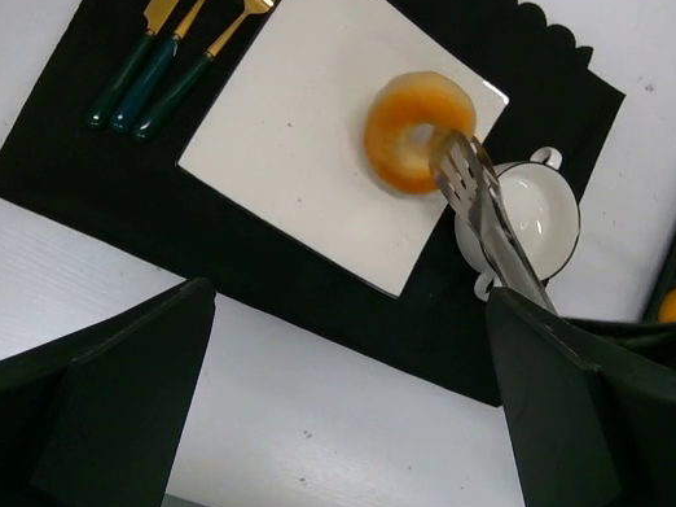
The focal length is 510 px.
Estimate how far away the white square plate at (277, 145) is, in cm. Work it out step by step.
Physical size: about 21.0 cm
Opposite edges: (285, 232), (414, 26)
Size in pixels = sqrt((414 - 285)^2 + (232 - 26)^2) = 243 px
Depth = focal length * physical size / size in pixels = 510 * 21.0 / 243 = 44.1 cm
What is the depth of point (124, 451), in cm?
9.8
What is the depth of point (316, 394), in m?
0.444
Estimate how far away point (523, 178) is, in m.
0.457
